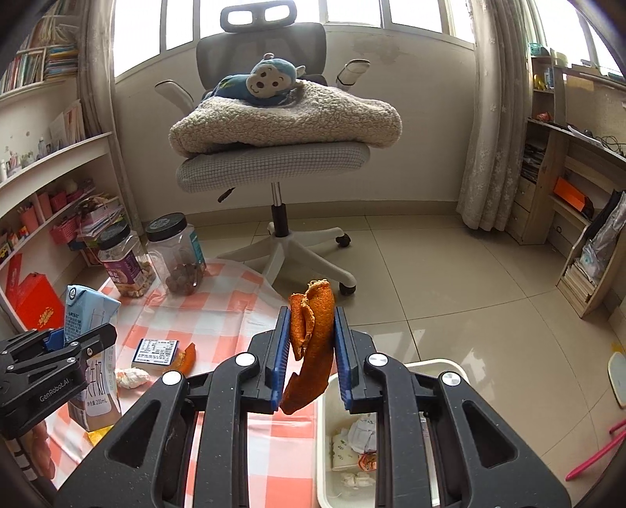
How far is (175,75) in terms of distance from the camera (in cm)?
85.3

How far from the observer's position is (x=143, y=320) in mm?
401

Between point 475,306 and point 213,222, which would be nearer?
point 475,306

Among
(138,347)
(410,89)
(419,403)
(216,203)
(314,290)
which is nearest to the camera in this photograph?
(419,403)

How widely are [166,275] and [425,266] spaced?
919 mm

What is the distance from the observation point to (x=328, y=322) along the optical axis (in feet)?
0.342

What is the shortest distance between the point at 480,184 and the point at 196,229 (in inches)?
62.79

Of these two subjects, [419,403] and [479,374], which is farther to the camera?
[479,374]

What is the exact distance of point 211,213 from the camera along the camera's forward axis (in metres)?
1.318

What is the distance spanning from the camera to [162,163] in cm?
111.5

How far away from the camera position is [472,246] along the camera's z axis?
3.367 ft

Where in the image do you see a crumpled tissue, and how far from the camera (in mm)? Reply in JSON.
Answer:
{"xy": [130, 377], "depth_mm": 271}

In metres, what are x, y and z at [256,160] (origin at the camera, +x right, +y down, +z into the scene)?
(-0.116, -0.195, 0.458)

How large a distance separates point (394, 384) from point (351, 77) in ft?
2.561

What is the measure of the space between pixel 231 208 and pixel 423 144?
44.72 inches

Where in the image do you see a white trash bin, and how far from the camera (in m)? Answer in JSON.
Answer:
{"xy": [324, 449], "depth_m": 0.225}

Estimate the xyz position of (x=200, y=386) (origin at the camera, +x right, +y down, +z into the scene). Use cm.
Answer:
(-3.9, 4.5, 6.7)

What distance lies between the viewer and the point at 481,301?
736 millimetres

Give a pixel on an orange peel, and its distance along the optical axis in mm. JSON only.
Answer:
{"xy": [308, 344], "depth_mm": 100}

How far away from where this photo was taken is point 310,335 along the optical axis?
0.100 metres
